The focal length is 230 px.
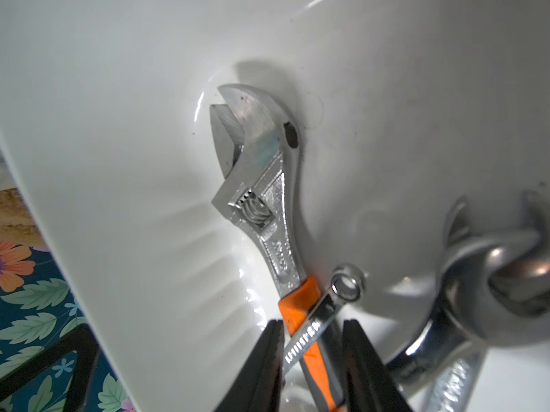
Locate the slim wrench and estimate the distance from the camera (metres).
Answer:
(322, 314), 0.098 metres

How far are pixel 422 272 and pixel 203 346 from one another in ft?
0.363

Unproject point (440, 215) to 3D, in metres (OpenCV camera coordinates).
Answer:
(0.053, 0.003, 0.069)

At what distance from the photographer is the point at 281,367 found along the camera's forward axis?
9.6cm

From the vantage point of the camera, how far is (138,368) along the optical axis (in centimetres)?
10.3

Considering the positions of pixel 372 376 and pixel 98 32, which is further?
pixel 98 32

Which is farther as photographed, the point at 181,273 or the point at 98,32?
the point at 181,273

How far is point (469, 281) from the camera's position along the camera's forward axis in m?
0.062

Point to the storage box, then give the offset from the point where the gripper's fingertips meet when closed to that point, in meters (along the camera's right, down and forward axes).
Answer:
(108, 142), offset (-0.075, -0.073, 0.002)

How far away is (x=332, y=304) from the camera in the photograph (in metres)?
0.098

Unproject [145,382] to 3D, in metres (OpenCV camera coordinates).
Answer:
(-0.054, 0.069, 0.104)

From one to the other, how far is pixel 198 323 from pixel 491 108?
0.142 m

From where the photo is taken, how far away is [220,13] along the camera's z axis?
89 millimetres

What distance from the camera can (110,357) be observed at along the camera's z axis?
0.320ft

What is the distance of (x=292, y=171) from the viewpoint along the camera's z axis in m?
0.090

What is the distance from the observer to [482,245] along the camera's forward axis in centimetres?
5.9

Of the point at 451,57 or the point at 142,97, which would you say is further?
the point at 142,97

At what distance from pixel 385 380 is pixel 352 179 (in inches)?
2.27

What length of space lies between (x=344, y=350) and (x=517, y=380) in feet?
0.187
